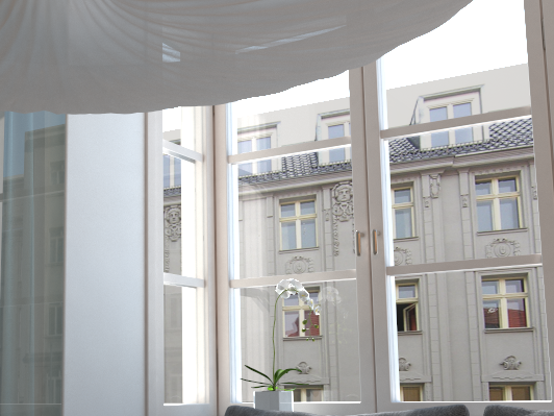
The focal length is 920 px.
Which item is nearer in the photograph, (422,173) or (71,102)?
(71,102)

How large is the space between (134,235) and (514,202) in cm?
5834

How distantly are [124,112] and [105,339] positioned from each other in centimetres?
156

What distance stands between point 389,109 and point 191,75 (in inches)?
2500

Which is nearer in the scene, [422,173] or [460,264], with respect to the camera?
[460,264]

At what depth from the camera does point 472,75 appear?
61.5 meters

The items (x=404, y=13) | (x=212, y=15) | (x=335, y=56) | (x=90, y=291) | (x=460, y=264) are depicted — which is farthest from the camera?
(x=460, y=264)

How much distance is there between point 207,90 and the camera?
161cm

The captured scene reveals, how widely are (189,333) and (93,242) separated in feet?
120

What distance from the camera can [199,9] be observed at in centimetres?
126

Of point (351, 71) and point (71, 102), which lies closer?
point (71, 102)

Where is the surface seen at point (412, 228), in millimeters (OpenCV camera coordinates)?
(9122, 1420, 62763)

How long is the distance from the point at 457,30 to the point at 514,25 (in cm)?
177

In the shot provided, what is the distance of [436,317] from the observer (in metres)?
61.2

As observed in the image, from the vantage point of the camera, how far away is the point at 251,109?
3234cm

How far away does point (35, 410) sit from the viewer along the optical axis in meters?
2.81

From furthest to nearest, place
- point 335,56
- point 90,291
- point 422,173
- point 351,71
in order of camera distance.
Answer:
point 422,173, point 351,71, point 90,291, point 335,56

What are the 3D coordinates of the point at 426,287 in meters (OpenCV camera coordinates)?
(9.90, 5.28, 61.83)

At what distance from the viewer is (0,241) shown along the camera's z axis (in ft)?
9.06

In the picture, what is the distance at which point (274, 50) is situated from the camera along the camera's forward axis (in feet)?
4.66

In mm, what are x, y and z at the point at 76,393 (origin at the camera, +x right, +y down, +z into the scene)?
(-661, 612, 2988)

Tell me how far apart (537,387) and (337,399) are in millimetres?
13390

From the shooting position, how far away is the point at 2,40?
1390 mm
